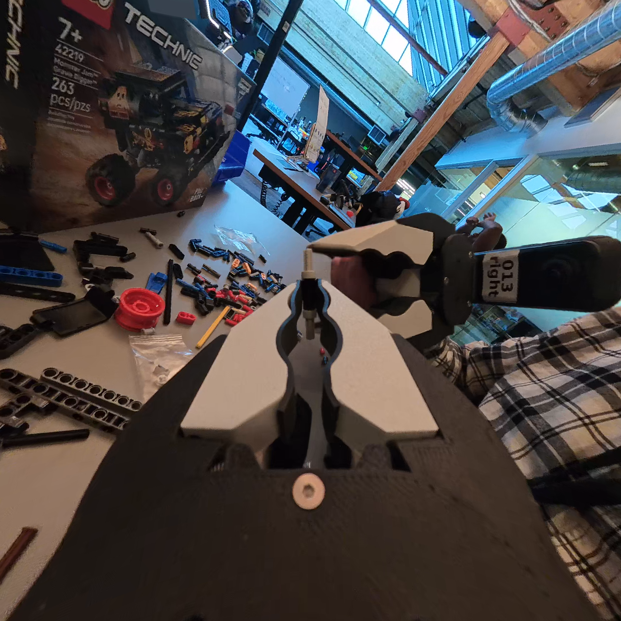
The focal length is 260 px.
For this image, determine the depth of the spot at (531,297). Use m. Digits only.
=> 0.181
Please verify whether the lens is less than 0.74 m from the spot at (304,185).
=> no
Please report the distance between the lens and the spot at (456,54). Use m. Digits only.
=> 4.121
